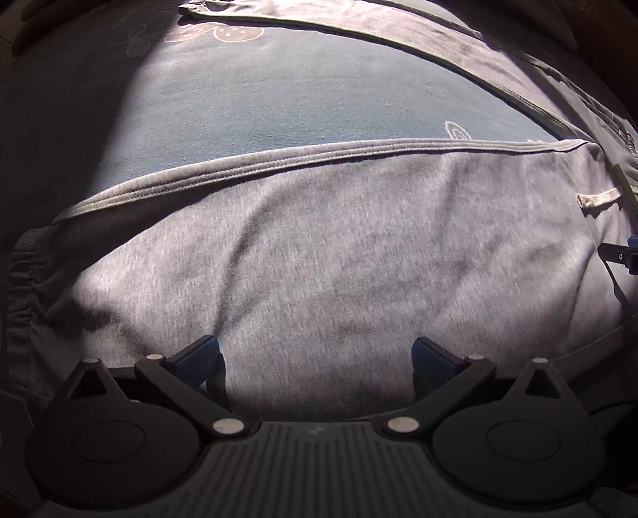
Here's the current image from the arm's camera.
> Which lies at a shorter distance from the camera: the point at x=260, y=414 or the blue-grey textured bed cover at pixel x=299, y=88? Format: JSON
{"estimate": "point at x=260, y=414"}
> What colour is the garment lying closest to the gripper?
It is a light grey.
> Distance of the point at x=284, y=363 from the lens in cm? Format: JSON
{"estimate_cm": 14.6}
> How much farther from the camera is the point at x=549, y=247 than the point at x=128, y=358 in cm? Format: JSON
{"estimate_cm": 5.6}
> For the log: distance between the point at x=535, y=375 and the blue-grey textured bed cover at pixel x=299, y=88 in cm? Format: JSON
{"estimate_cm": 26.1}
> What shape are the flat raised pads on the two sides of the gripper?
They are rounded, almost circular.
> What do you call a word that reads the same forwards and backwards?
A palindrome
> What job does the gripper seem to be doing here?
Handling or folding a garment
